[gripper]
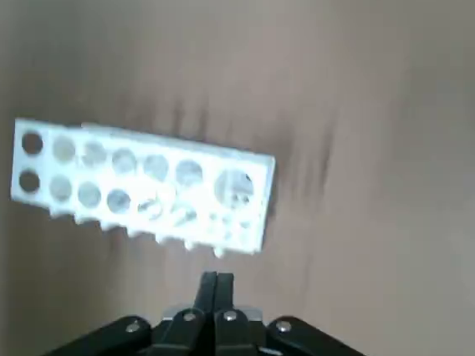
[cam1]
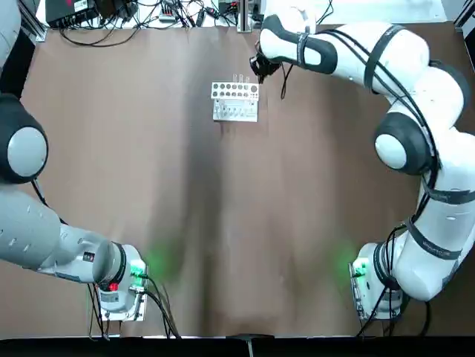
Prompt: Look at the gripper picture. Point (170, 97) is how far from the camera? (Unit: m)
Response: approx. 0.346 meters

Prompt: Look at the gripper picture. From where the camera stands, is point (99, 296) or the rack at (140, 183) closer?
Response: the rack at (140, 183)

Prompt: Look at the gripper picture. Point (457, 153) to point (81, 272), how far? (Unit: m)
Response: approx. 0.429 meters

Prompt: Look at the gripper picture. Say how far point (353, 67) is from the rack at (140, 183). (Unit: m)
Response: approx. 0.224 meters

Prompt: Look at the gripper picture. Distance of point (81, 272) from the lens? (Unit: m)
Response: approx. 0.393 meters

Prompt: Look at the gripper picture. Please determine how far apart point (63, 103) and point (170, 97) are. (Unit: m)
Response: approx. 0.131 meters

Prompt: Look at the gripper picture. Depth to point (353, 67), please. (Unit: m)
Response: approx. 0.309 meters

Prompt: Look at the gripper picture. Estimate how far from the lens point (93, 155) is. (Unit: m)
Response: approx. 0.265 meters

